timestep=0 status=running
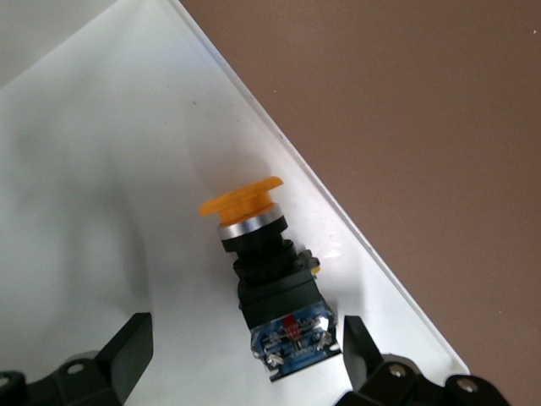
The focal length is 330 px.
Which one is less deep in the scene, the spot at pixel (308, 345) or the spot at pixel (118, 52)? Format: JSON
{"result": "spot at pixel (308, 345)"}
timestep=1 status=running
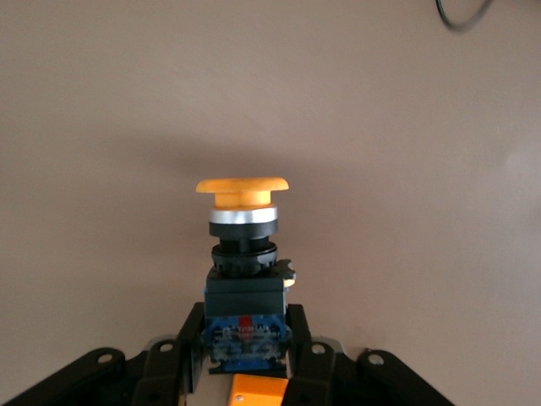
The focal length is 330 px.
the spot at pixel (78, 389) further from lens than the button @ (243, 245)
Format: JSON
{"result": false}
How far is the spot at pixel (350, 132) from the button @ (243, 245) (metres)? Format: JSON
{"result_m": 0.293}
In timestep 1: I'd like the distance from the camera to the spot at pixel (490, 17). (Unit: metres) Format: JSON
{"result_m": 0.372}
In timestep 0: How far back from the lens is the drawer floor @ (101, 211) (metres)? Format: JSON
{"result_m": 0.161}
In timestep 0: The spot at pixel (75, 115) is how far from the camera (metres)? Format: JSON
{"result_m": 0.159}
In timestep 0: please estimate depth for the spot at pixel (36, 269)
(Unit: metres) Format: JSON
{"result_m": 0.160}
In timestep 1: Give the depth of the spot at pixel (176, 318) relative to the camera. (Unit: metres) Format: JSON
{"result_m": 0.423}
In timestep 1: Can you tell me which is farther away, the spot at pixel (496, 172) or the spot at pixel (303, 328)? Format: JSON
{"result": "spot at pixel (496, 172)"}
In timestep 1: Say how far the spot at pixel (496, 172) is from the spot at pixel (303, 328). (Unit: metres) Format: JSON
{"result_m": 0.408}
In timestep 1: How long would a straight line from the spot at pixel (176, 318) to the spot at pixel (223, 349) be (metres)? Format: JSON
{"result_m": 0.325}
